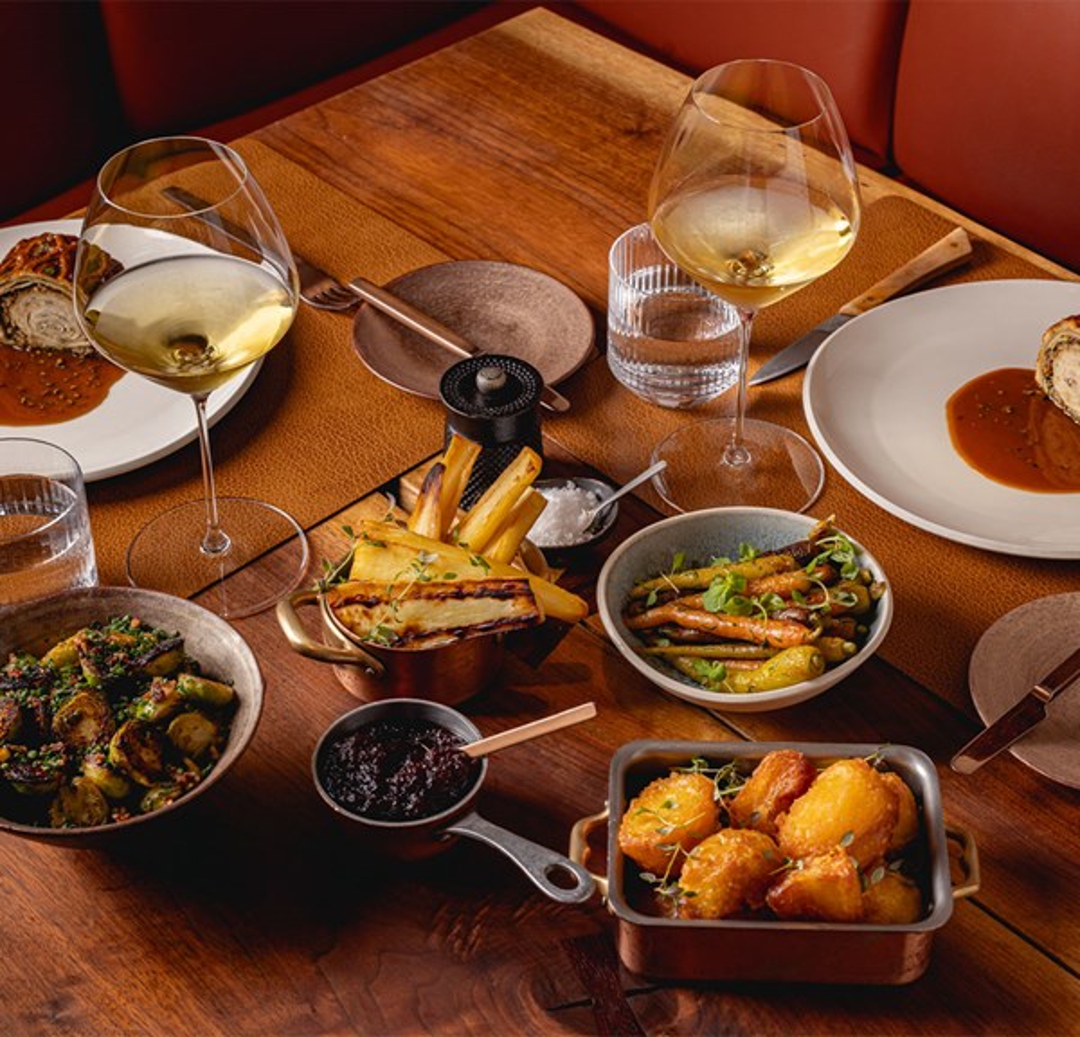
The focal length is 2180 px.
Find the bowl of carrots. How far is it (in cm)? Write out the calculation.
Position in the image: (744, 605)
Endpoints: (596, 598), (891, 609)
Size in the image = sqrt((891 - 596)**2 + (609 - 598)**2) = 295 px
Physical size ~ 13.3 cm
Distance from the camera = focal length * physical size / size in the image = 2180 * 13.3 / 295 = 98.3 cm
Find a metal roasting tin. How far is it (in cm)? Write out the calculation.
Position in the image: (776, 935)
Endpoints: (571, 856), (974, 892)
Size in the image = sqrt((974 - 571)**2 + (892 - 856)**2) = 405 px
Physical size ~ 15.8 cm
Distance from the camera = focal length * physical size / size in the image = 2180 * 15.8 / 405 = 85.0 cm
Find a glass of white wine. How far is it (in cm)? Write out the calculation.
Position in the image: (193, 339)
Endpoints: (164, 137), (229, 616)
Size in the image = sqrt((229 - 164)**2 + (616 - 137)**2) = 483 px
Physical size ~ 21.9 cm
Distance from the camera = focal length * physical size / size in the image = 2180 * 21.9 / 483 = 98.8 cm
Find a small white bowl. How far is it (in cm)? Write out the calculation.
Position in the image: (719, 544)
Endpoints: (603, 566), (884, 634)
Size in the image = sqrt((884 - 603)**2 + (634 - 566)**2) = 289 px
Physical size ~ 13.5 cm
Distance from the camera = focal length * physical size / size in the image = 2180 * 13.5 / 289 = 101.8 cm
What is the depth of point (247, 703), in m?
0.920
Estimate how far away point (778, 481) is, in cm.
110.0
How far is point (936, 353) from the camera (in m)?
1.163
